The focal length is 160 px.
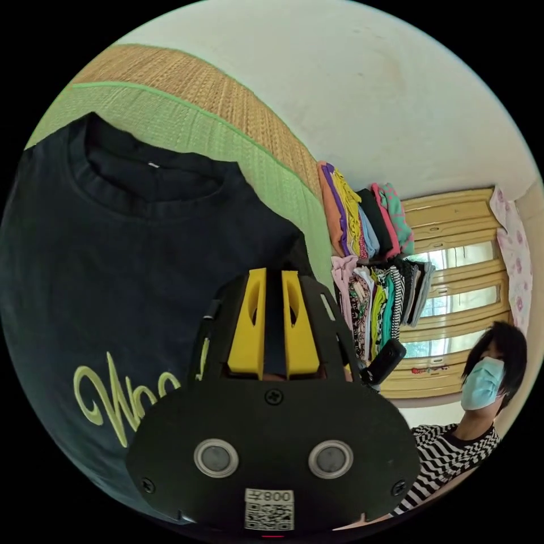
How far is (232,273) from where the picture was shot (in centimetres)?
20.6

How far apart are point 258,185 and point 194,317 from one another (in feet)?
0.84

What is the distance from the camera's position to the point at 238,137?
0.785 ft

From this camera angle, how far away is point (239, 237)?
8.72 inches

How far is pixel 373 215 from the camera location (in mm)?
821

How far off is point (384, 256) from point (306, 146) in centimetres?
80.0

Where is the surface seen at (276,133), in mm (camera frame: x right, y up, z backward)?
(8, 442, -372)

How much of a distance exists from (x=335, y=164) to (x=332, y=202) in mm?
334

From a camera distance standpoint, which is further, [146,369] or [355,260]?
[355,260]

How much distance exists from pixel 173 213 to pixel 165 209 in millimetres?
11

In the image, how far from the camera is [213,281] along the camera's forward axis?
184mm

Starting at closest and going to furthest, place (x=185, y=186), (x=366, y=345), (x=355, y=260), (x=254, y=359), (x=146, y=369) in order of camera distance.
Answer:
1. (x=254, y=359)
2. (x=146, y=369)
3. (x=185, y=186)
4. (x=366, y=345)
5. (x=355, y=260)

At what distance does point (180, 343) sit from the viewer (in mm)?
141

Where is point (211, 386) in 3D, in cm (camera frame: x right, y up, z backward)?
(-2.4, -4.1, -4.9)

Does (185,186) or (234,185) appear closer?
(185,186)

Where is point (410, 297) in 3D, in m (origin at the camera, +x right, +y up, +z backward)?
(0.866, -0.128, -0.788)

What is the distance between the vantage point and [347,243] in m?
0.58

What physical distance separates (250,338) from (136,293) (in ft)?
0.39

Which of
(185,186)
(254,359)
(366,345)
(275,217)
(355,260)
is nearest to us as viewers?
(254,359)

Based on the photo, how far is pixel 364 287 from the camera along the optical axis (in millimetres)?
551

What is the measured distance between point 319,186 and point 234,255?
0.61 meters

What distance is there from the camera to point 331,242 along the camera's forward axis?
1.955 feet

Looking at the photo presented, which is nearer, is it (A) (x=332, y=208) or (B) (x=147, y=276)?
(B) (x=147, y=276)
